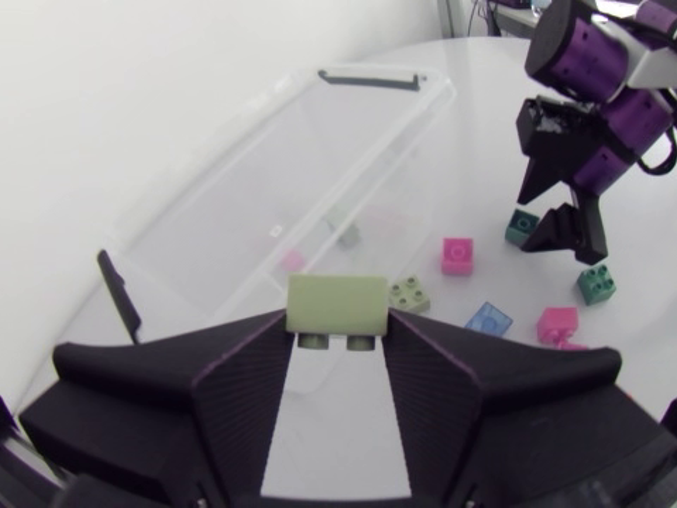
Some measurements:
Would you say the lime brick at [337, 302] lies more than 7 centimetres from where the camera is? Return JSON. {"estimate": true}
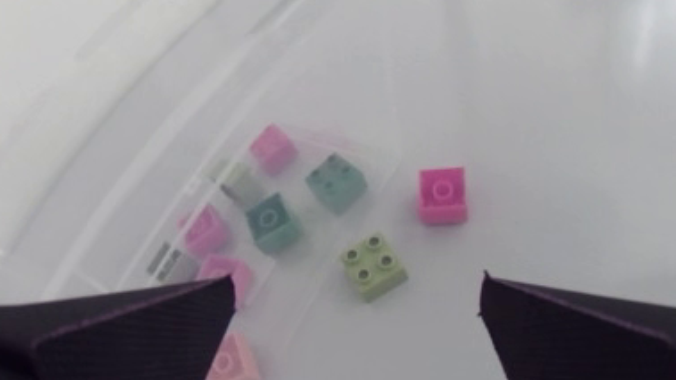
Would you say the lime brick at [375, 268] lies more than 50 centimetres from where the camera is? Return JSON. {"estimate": false}
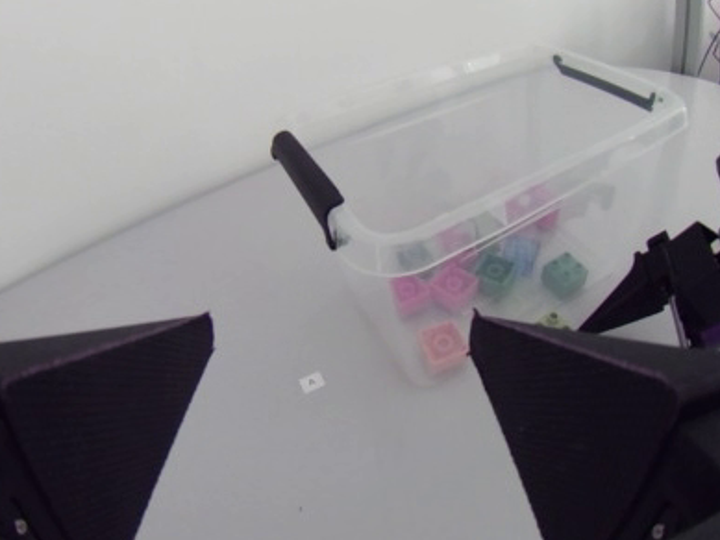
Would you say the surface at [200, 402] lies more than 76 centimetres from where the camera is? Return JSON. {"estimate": false}
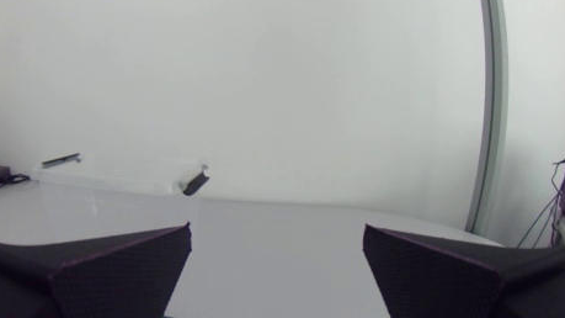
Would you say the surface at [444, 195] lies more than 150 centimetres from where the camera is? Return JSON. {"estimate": false}
